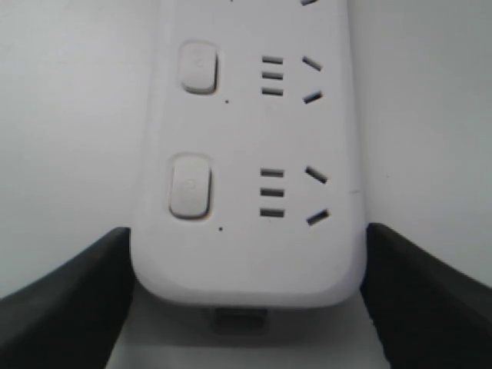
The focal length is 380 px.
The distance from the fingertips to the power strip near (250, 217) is 18 millimetres.
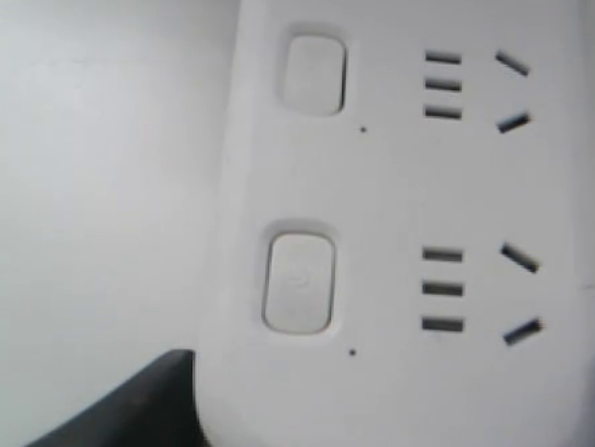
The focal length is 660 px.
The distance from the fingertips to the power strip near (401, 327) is 19 millimetres.
